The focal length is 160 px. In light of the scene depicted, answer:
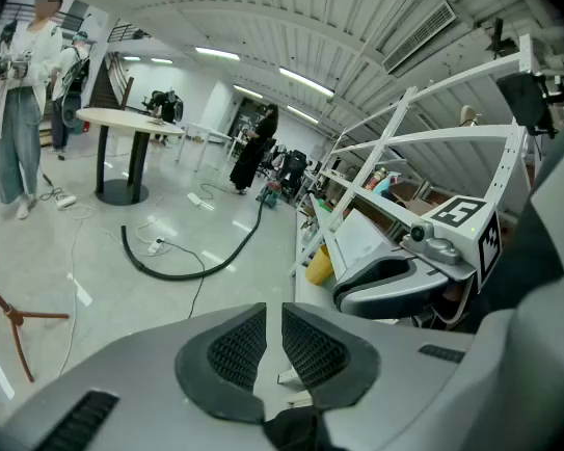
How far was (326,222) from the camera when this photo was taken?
136.5cm

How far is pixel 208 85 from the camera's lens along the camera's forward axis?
4.17 m

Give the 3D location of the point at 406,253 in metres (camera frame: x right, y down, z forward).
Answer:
(0.160, 0.035, 0.172)

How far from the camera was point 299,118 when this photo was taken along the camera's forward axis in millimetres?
5436

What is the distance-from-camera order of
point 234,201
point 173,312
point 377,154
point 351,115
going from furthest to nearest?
1. point 351,115
2. point 234,201
3. point 377,154
4. point 173,312

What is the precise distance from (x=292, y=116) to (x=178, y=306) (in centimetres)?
675.8

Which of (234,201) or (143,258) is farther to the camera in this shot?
(234,201)

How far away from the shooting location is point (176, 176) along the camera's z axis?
2.06 metres

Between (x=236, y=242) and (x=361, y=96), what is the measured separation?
3867 mm

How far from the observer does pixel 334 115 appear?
4608 mm

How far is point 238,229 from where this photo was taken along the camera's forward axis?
1.80 meters

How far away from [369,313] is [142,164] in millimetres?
1765

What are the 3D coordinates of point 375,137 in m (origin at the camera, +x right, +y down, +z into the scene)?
(1.400, -1.303, 1.993)

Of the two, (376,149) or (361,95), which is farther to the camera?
(361,95)

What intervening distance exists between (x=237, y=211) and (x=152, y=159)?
1.86 meters

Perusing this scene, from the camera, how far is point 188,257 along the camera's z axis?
1101 mm

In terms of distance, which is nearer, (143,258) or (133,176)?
(143,258)

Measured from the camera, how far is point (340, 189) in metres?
3.35

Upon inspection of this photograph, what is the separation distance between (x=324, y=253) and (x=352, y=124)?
5.17m

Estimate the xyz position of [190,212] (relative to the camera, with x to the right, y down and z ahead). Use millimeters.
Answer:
(-996, -144, 1560)

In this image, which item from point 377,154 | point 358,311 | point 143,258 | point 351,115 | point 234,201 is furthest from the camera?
point 351,115

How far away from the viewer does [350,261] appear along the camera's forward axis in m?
0.86

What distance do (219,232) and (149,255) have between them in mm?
739
